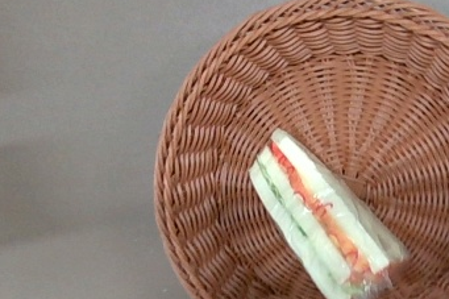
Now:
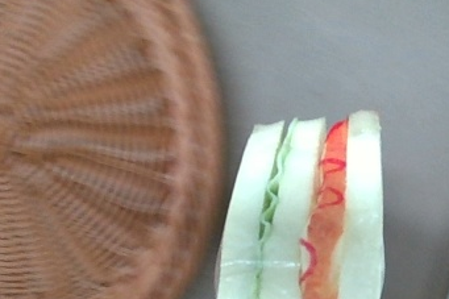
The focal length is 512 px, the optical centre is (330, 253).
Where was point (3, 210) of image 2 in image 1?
hidden
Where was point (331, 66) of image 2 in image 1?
out of view
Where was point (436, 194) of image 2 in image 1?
out of view
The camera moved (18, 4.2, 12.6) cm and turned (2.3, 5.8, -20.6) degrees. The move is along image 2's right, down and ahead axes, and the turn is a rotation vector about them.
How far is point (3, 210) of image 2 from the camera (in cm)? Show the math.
Match in image 1: hidden, so can't triangulate
Depth by eye ≈ 30.8 cm
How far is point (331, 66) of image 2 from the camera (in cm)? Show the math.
Match in image 1: out of view, so can't triangulate
Depth by eye ≈ 29.6 cm
